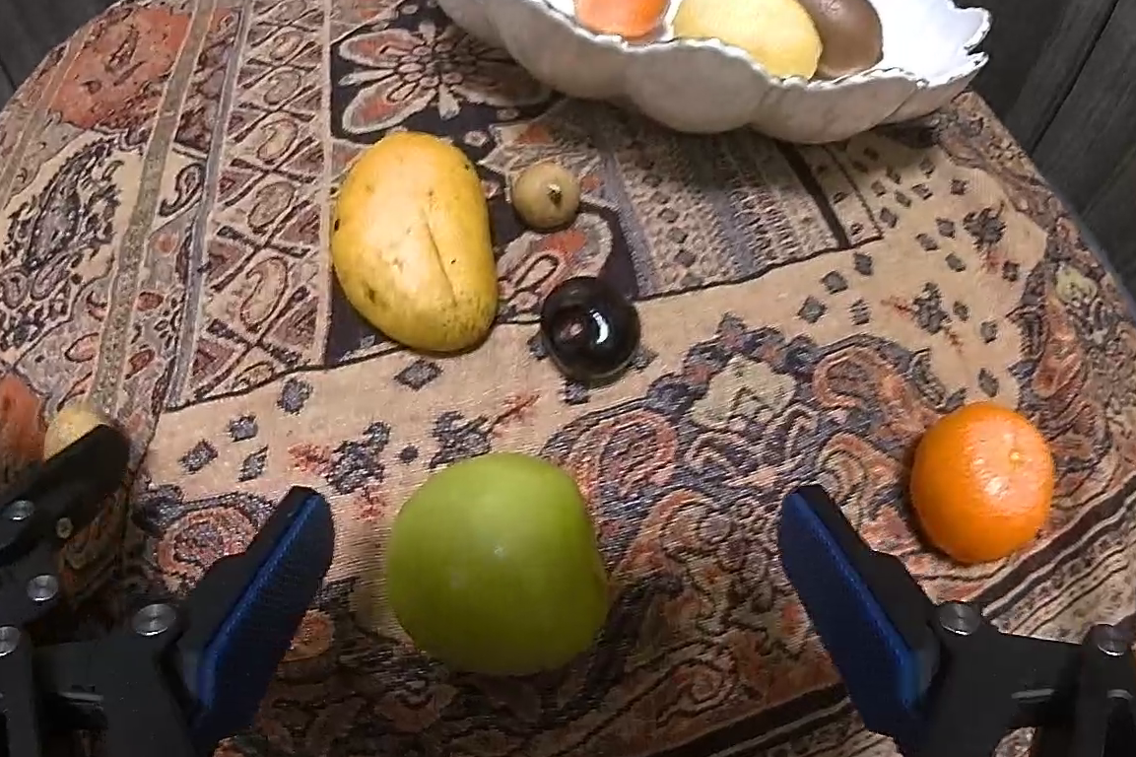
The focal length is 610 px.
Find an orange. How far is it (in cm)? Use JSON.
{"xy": [981, 481], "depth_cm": 12.6}
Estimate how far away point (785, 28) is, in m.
0.21
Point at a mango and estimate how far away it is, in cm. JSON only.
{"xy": [412, 241], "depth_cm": 16.6}
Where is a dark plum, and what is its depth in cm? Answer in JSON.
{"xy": [590, 330], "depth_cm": 16.2}
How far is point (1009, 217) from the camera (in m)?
0.20
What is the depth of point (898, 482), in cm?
15.7
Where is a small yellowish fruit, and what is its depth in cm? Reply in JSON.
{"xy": [546, 197], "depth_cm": 19.5}
